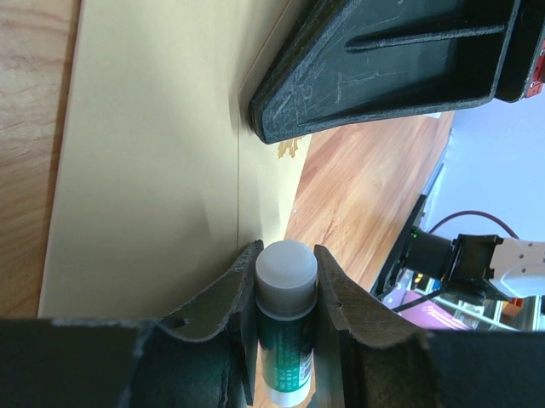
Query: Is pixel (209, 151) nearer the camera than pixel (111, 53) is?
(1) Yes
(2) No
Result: (2)
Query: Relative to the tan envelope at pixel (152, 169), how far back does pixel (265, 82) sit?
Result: 0.9 inches
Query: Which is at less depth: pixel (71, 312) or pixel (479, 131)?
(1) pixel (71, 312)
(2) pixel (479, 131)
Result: (1)
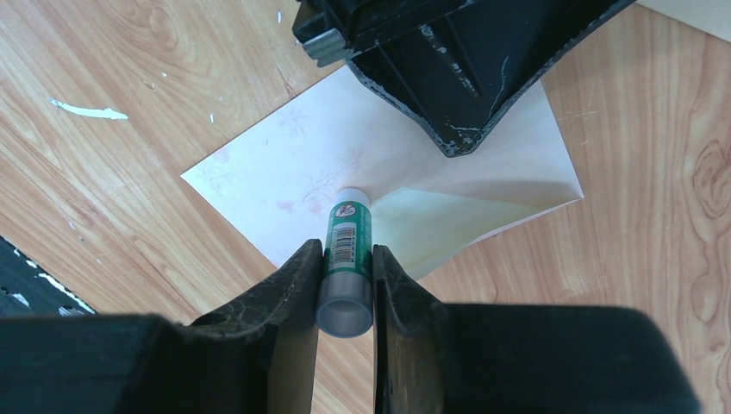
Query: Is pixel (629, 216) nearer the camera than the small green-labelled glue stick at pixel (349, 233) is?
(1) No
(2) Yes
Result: (1)
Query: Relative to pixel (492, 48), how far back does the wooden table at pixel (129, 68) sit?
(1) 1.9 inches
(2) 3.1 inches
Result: (1)
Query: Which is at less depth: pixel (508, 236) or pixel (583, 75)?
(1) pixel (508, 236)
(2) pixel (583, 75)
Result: (2)
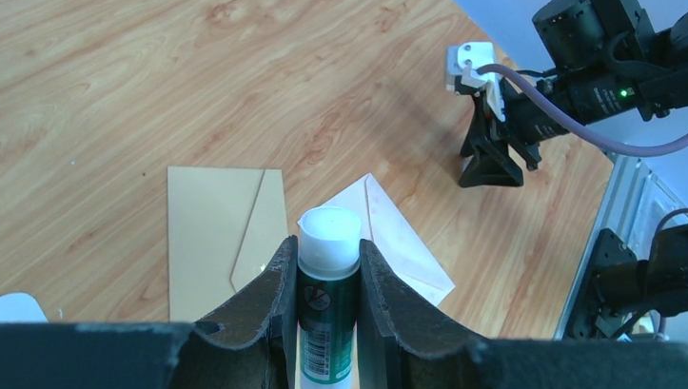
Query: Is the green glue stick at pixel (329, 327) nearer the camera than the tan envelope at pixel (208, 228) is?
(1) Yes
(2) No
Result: (1)
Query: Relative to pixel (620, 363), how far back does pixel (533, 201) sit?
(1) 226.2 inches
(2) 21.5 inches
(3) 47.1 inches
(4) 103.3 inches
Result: (2)
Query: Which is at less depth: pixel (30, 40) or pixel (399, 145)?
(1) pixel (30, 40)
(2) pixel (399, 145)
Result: (1)
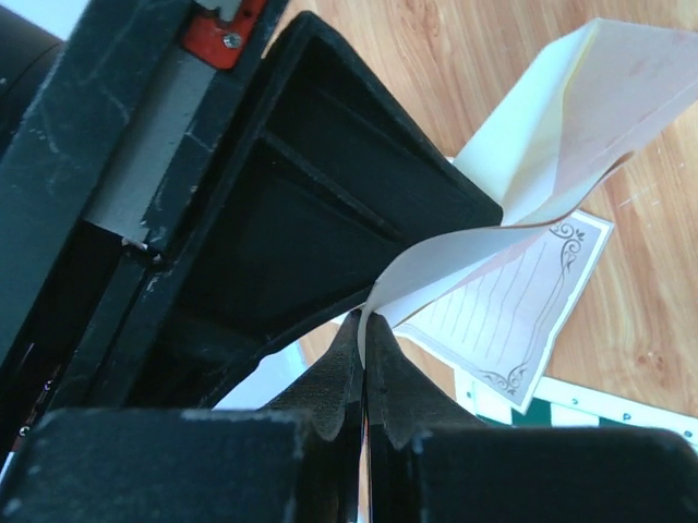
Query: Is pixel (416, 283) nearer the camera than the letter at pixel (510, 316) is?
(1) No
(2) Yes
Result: (2)
